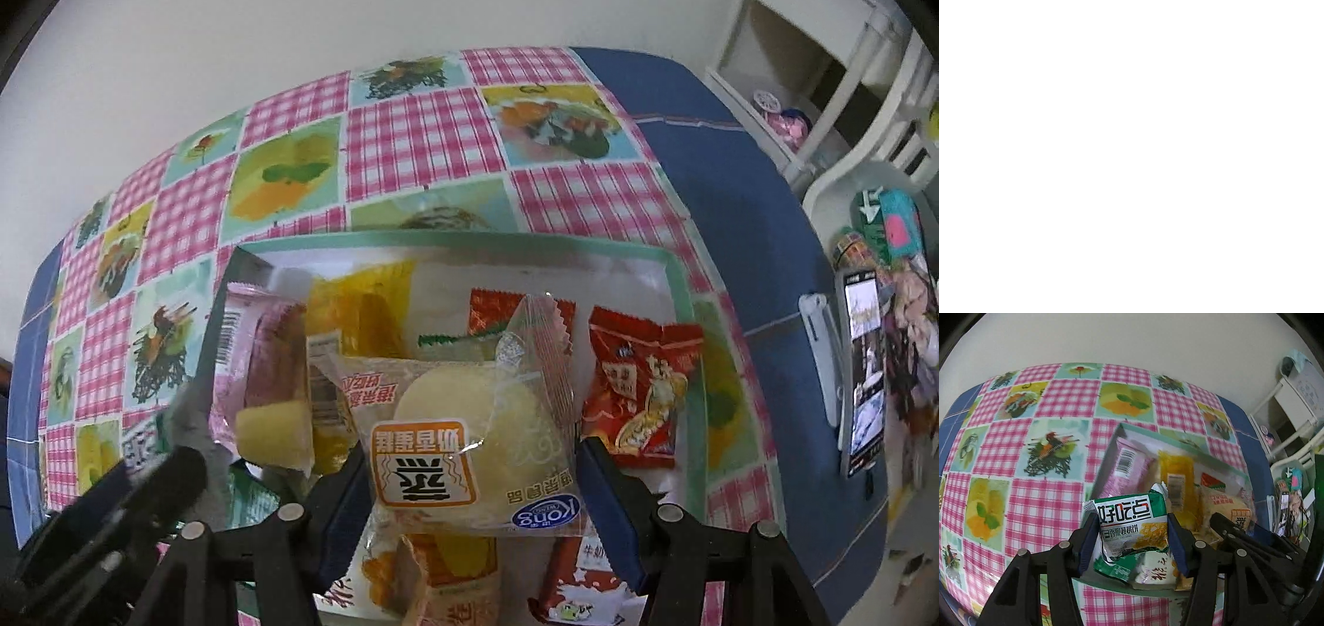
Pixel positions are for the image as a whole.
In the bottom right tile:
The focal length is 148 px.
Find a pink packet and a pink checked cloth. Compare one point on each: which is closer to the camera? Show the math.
Pink packet: at (1129, 465), depth ≈ 18.7 cm
Pink checked cloth: at (1040, 448), depth ≈ 21.2 cm
Comparison: 18.7 < 21.2
Answer: pink packet
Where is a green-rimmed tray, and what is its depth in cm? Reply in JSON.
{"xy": [1139, 428], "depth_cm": 23.0}
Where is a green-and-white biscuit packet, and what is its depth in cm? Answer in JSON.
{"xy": [1131, 525], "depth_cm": 10.9}
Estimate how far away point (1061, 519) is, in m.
0.183
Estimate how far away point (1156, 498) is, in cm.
11.5
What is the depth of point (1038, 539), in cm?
16.4
